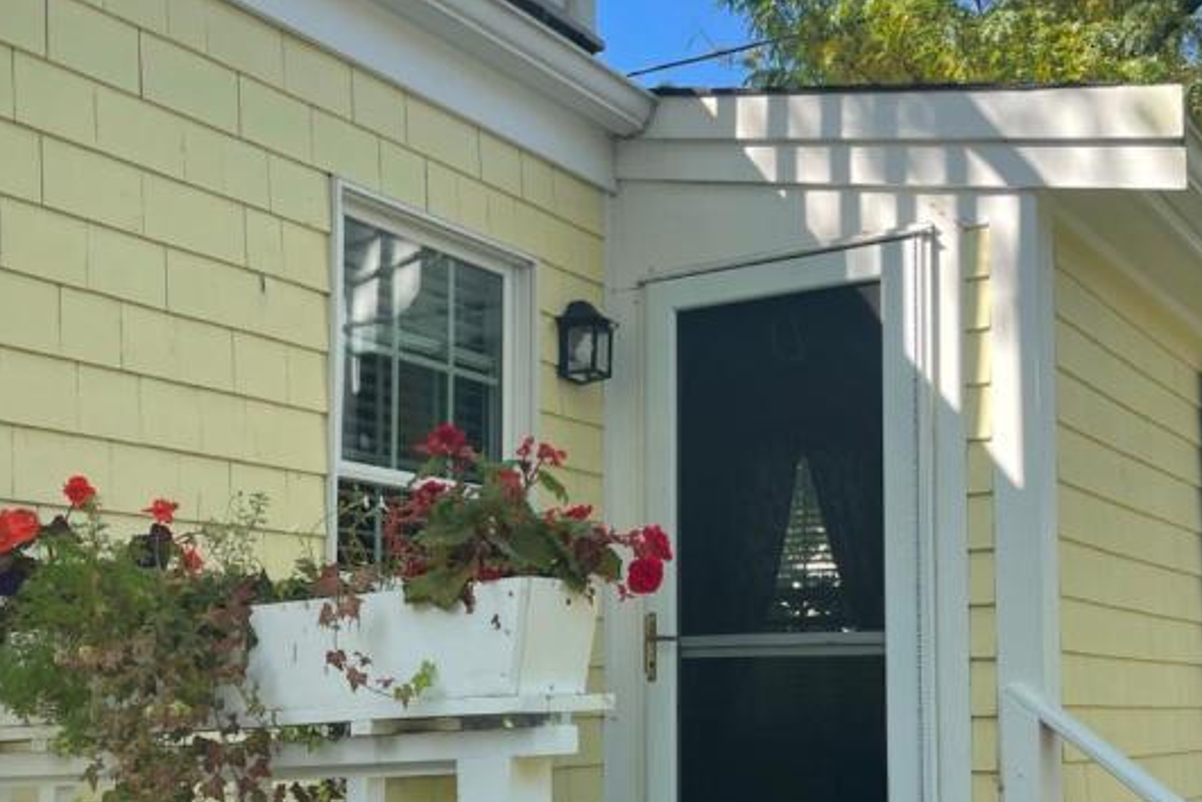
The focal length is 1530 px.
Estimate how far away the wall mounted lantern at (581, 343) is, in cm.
410.9
